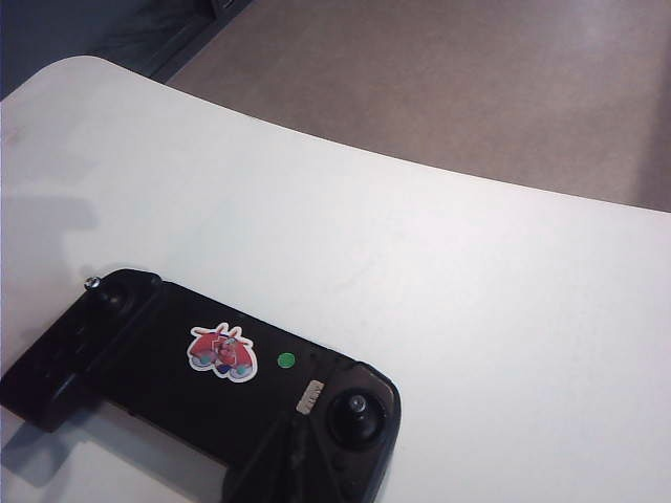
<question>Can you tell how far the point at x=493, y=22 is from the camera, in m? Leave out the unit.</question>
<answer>1.74</answer>
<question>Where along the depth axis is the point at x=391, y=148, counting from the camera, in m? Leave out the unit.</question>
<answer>1.43</answer>
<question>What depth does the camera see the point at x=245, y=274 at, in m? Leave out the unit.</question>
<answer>0.35</answer>
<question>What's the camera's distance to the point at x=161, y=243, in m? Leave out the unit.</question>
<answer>0.37</answer>
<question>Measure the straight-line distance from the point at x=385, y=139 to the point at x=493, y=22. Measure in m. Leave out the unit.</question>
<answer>0.70</answer>
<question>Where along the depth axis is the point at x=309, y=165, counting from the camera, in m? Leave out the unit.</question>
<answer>0.40</answer>
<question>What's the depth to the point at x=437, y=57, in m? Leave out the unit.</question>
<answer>1.66</answer>
